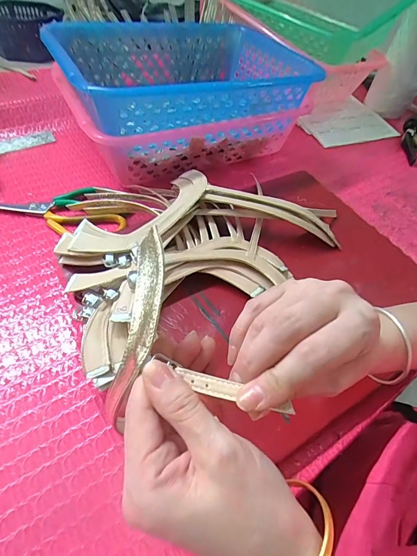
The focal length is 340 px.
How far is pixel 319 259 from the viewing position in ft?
1.418

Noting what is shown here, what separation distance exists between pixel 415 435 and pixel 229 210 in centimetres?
30.7

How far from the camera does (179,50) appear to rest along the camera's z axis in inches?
24.23

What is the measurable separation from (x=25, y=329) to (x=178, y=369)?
9.89 inches

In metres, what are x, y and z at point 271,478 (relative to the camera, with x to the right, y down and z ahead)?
(0.027, 0.087, 0.147)

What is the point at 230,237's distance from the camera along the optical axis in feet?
1.320

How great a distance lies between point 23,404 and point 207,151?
40.2 centimetres

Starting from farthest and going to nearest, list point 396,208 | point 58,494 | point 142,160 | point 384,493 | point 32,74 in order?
point 32,74 > point 396,208 > point 142,160 > point 384,493 > point 58,494

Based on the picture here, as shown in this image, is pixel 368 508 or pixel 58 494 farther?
pixel 368 508

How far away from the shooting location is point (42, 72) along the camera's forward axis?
629 millimetres

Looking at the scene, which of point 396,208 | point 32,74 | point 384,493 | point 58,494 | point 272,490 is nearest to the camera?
point 272,490

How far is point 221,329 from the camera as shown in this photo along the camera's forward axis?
35.0cm

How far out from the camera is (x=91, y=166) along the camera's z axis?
535mm

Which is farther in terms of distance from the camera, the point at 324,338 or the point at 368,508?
the point at 368,508

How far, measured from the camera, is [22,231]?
1.428ft

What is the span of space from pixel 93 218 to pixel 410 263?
42.4 cm

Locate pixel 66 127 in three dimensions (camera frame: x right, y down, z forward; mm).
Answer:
(-244, -260, 588)

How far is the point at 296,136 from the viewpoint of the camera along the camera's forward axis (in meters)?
0.648

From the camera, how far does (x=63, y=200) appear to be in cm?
46.2

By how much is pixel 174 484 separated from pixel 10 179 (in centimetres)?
50.1

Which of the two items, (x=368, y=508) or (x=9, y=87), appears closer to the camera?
(x=368, y=508)

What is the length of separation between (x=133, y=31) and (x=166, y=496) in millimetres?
663

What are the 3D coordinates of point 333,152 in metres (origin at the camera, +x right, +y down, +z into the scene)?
(0.230, -0.231, 0.625)
